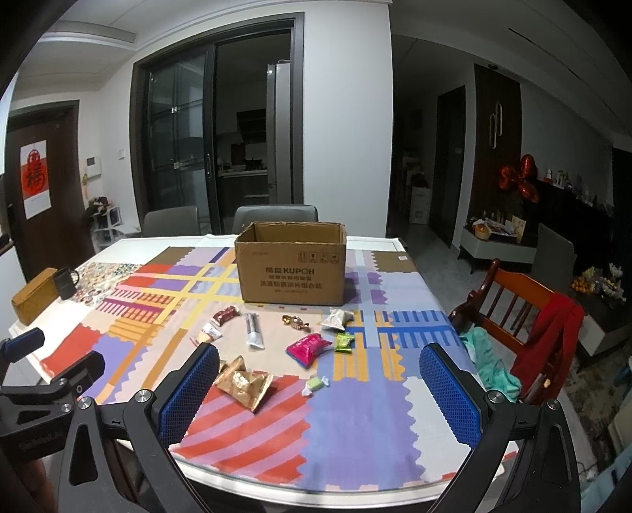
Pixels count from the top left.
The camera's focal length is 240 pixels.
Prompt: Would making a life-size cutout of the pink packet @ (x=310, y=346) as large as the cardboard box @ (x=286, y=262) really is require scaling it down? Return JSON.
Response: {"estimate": "no"}

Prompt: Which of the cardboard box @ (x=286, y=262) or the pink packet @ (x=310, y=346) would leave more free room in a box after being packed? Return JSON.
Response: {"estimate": "the pink packet"}

